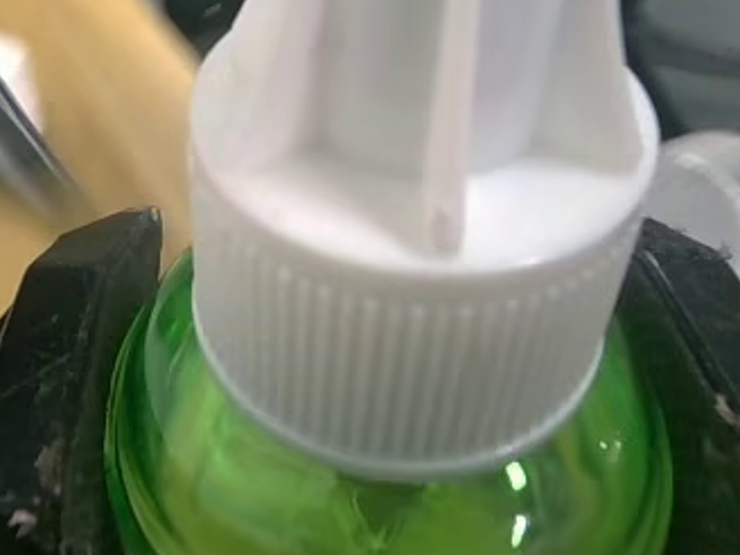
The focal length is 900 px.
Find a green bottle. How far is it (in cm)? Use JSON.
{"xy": [391, 450], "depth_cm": 5.6}
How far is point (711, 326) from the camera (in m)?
0.07
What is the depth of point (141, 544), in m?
0.07
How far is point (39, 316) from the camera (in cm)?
6.9
